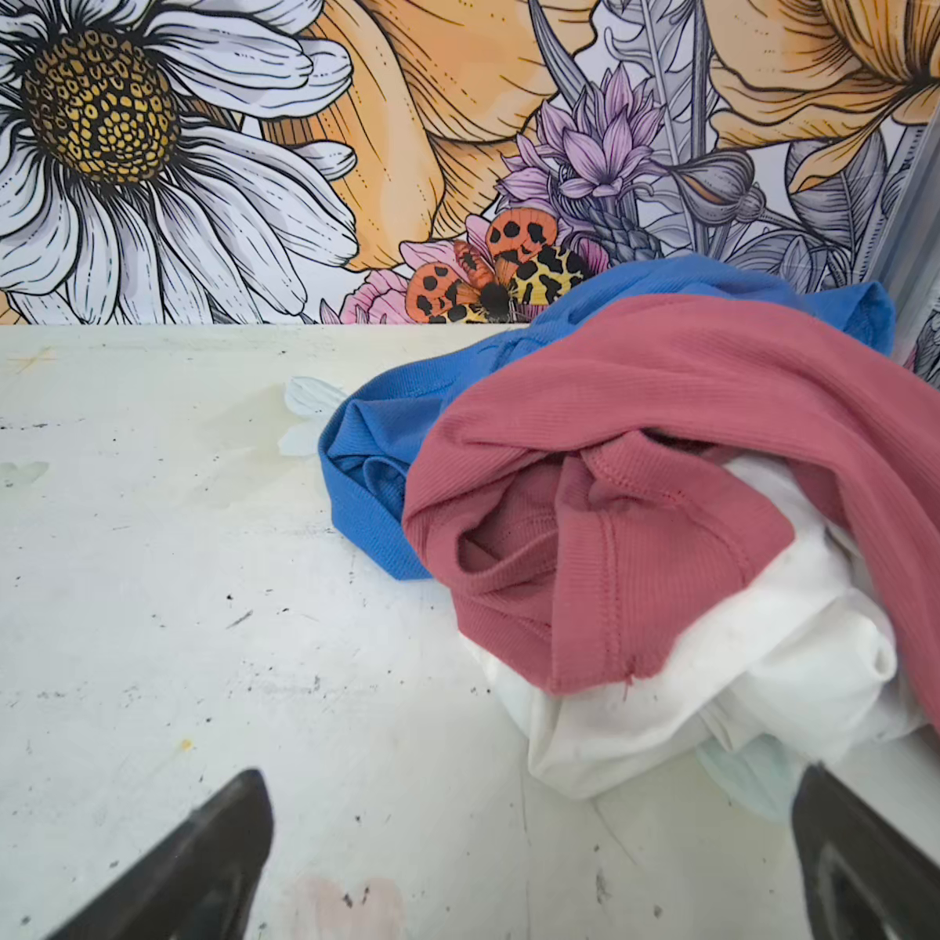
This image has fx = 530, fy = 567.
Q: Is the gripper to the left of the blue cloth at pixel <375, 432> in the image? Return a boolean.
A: False
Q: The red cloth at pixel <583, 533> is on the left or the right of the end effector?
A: I'd say right.
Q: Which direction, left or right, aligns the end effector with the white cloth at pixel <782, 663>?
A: Right, that's it.
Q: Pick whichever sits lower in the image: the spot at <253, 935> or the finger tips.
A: The spot at <253, 935> is lower in the image.
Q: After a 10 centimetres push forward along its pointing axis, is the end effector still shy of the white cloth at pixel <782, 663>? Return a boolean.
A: False
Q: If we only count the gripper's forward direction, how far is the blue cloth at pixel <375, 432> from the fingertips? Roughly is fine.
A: 15 centimetres along the approach axis.
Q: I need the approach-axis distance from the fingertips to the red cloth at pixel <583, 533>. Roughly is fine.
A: Approximately 7 centimetres.
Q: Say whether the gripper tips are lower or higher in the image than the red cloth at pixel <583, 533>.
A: In the image, the gripper tips appear lower than the red cloth at pixel <583, 533>.
